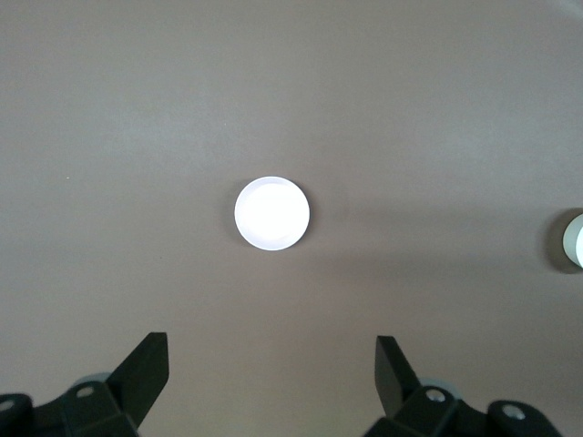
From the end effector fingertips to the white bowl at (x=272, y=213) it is 447 mm.
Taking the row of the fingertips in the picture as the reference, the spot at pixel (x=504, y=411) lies below it.
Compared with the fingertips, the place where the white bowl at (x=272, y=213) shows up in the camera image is higher.
